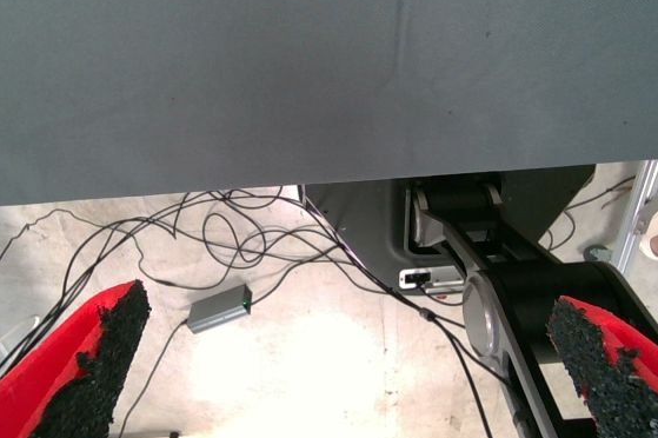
Q: Before I do anything, I need to know how wide the small grey box is. [cm]
A: Approx. 10 centimeters.
Q: How far does the camera sit from the small grey box in cm?
A: Approx. 144 centimeters.
Q: So how long's the small grey box in cm?
A: Approx. 22 centimeters.
